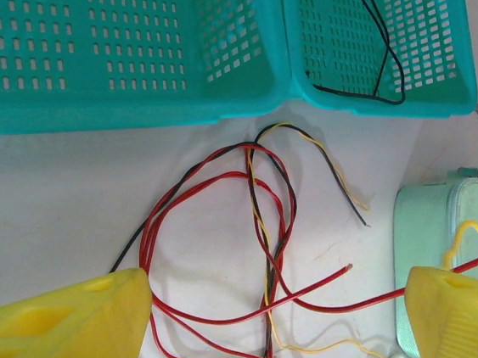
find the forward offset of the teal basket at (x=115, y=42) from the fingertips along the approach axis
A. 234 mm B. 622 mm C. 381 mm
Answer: A. 234 mm
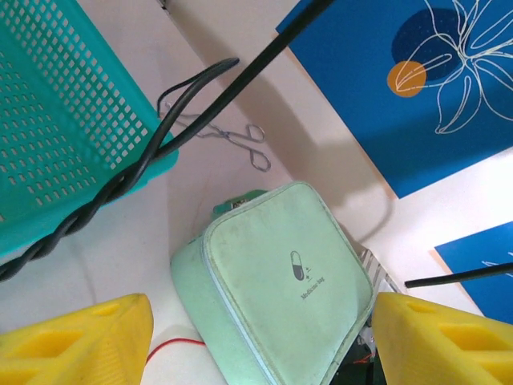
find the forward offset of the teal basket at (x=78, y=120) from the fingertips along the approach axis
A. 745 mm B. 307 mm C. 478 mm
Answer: B. 307 mm
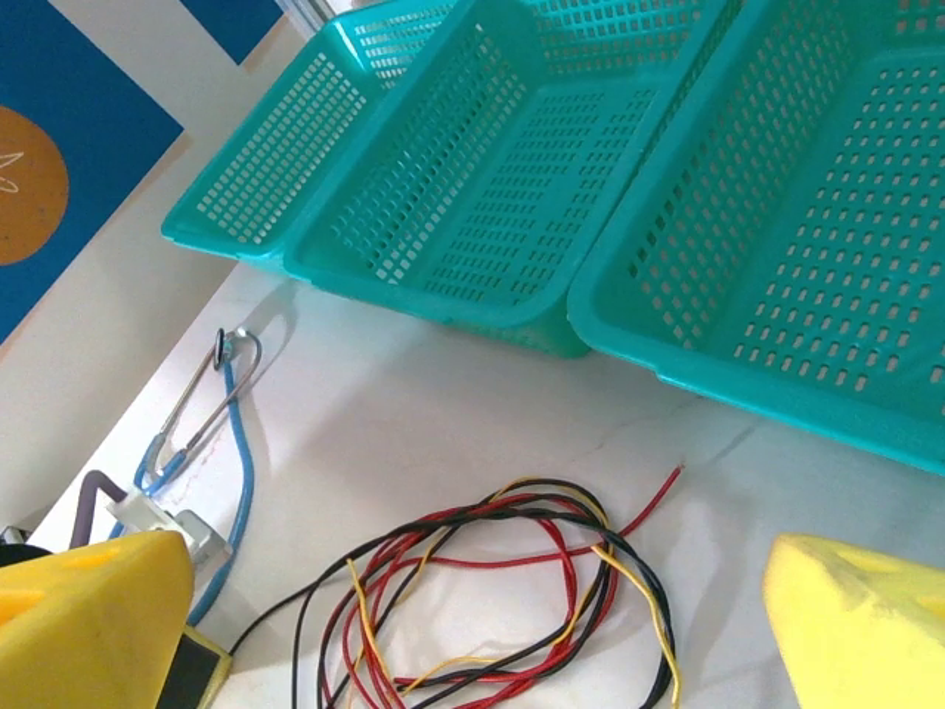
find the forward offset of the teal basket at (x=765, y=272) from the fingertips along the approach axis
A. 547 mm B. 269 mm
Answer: B. 269 mm
